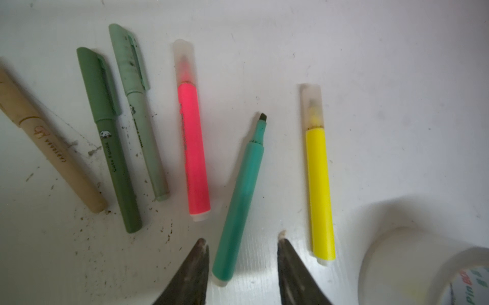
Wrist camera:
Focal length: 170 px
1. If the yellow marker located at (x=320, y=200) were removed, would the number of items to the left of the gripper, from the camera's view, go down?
no
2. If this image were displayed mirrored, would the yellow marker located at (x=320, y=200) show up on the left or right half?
left
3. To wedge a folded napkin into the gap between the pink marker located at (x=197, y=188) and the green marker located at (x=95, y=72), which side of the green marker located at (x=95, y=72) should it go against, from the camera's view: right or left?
right
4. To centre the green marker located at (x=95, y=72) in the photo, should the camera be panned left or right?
left
